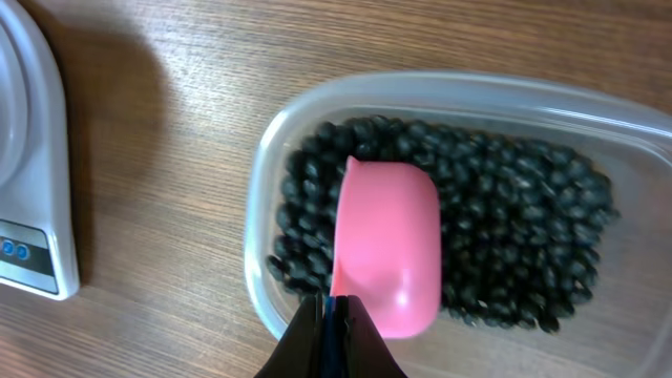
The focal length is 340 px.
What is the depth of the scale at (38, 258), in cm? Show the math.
Physical size ≈ 18.9 cm
Opposite edges: (39, 32), (39, 294)
Size in pixels = 294 - 32 = 262 px
Distance from the camera = focal length · physical size / size in pixels = 340 · 18.9 / 262 = 24.5 cm
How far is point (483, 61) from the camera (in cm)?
16.9
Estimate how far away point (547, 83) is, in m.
0.164
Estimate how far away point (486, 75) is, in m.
0.170
